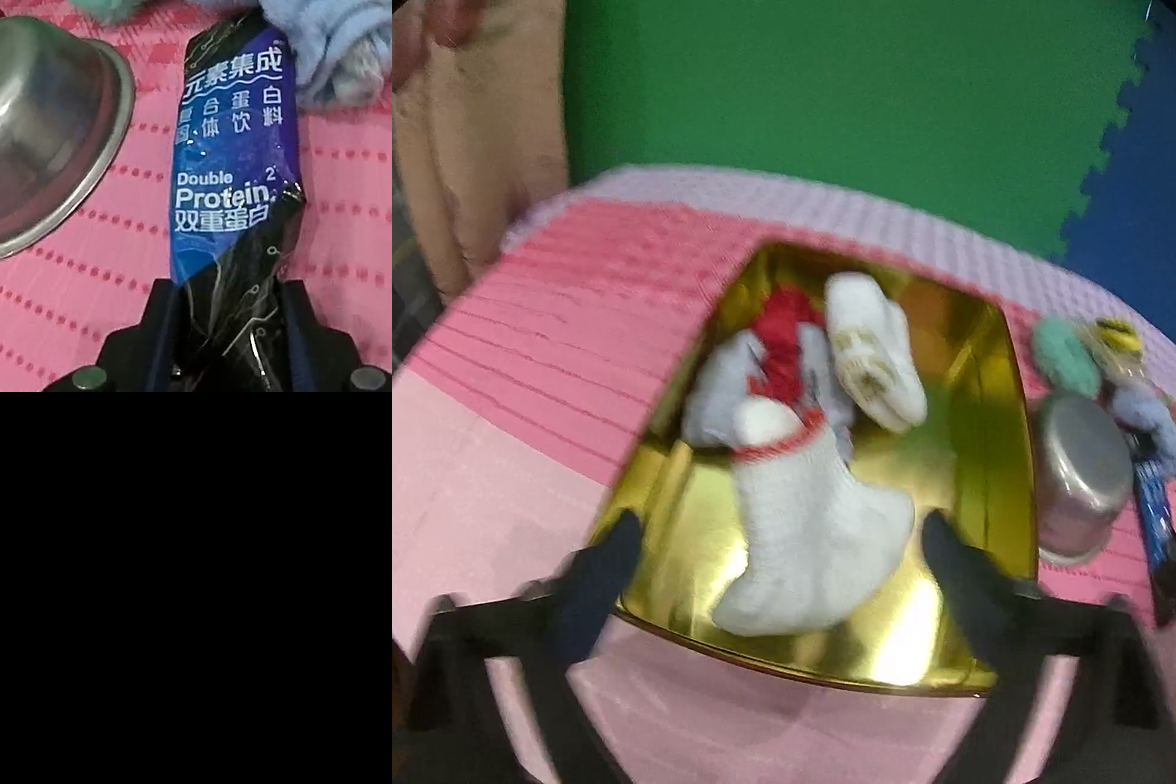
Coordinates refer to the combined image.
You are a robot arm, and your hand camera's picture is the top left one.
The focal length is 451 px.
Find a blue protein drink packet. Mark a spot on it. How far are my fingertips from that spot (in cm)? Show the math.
Where the fingertips would meet: pixel (230, 293), depth ≈ 12.9 cm
Blue protein drink packet: pixel (232, 142), depth ≈ 14.0 cm
Forward = object depth − fingertip depth = 14.0 − 12.9 = 1.1 cm
Right of the fingertips ≈ 0.1 cm
Down from the fingertips ≈ -4.5 cm
Distance = √(forward² + right² + down²) = √(1.1² + 0.1² + (-4.5)²) = 4.6 cm
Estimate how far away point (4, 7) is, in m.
0.298
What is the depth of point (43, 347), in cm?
14.2
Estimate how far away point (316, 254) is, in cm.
13.7
